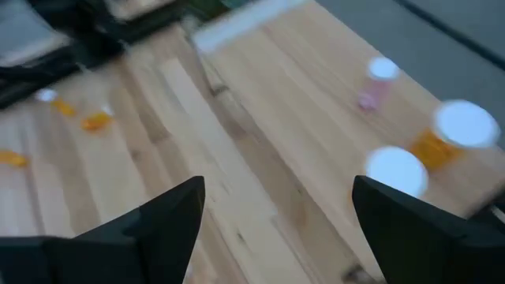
Q1. Along the approach vector, what's the offset from the TCP to the orange bottles seen at (398, 170)? No need to be exact. Tell me briefly.
A1. That'd be 9 centimeters.

Q2. Which way, and how far, should the hand shift sideways to be centered on the orange bottles seen at (398, 170)? No need to be exact. Tell me briefly.
A2. Should be 10 centimeters right.

